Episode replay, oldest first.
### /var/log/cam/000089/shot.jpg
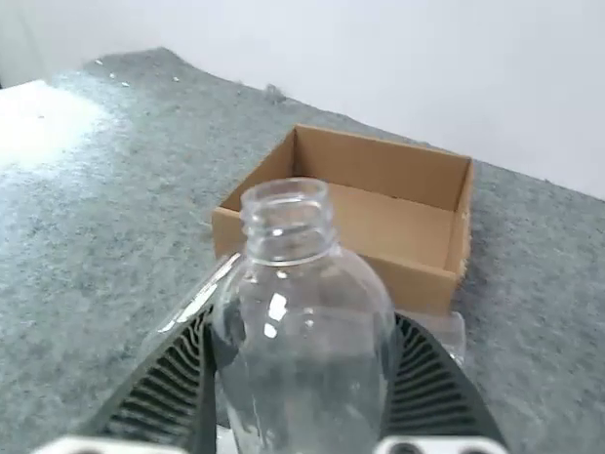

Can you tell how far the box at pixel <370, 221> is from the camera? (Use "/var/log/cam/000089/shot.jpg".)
392 millimetres.
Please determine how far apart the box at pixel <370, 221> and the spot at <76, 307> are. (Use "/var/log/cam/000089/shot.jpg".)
239 millimetres.
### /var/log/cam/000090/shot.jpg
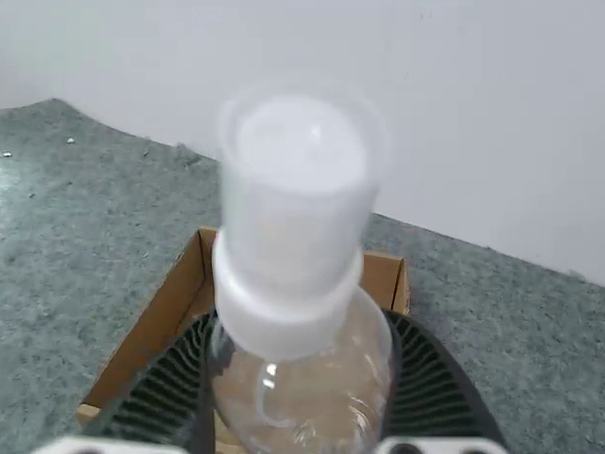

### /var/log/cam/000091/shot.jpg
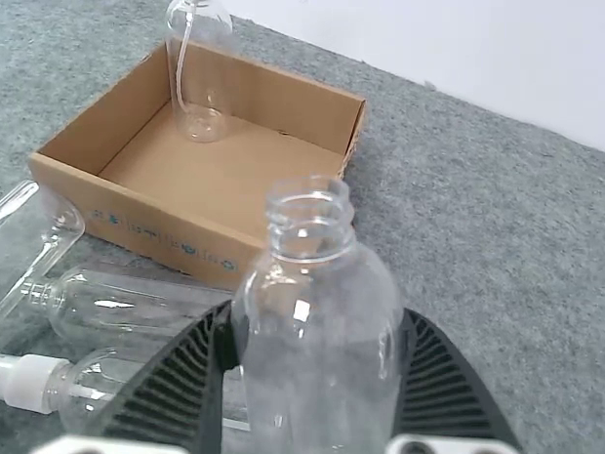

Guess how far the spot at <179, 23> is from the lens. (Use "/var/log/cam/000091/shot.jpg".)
310 millimetres.
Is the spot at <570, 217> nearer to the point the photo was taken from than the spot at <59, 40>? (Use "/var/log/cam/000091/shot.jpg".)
Yes.
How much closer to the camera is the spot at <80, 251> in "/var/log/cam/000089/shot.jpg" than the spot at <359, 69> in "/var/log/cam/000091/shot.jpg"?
137 millimetres.
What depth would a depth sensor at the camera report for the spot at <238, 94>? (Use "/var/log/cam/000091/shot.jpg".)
374 millimetres.
